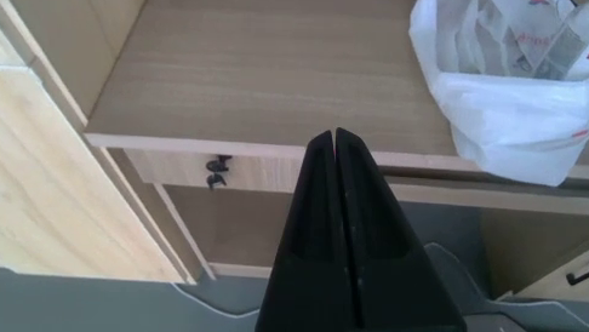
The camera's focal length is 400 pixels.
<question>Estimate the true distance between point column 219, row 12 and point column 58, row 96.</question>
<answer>I'd say 10.8 inches.</answer>
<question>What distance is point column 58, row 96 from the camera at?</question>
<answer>Around 17.2 inches.</answer>
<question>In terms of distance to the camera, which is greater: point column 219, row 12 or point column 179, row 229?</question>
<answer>point column 179, row 229</answer>
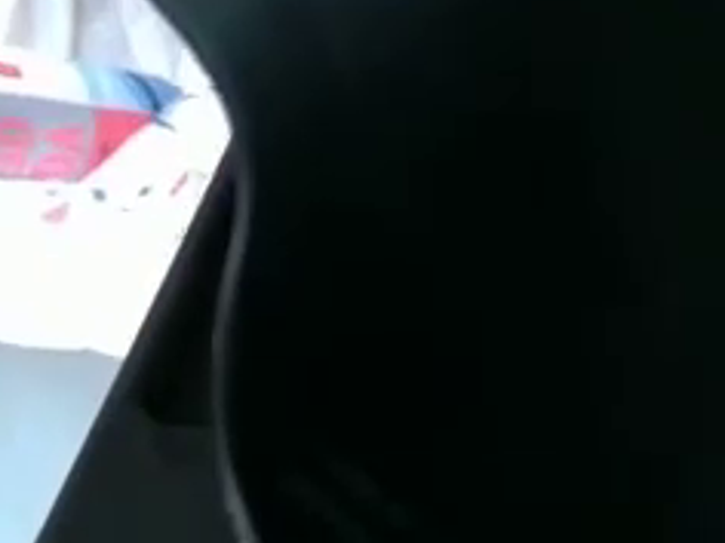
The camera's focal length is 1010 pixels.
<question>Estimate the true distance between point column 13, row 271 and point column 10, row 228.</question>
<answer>I'd say 0.8 inches.</answer>
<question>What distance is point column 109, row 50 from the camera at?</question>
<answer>Around 18.9 inches.</answer>
